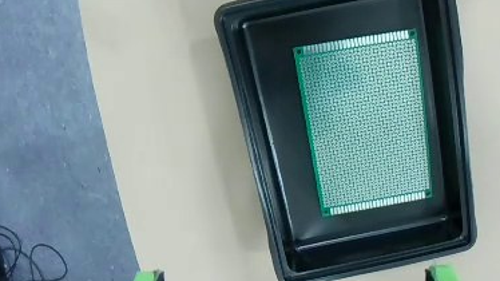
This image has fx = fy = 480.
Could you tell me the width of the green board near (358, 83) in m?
About 0.079 m.

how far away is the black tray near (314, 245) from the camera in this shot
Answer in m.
About 0.336 m.

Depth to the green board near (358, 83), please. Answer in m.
About 0.304 m.

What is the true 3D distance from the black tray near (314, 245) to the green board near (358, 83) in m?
About 0.119 m.

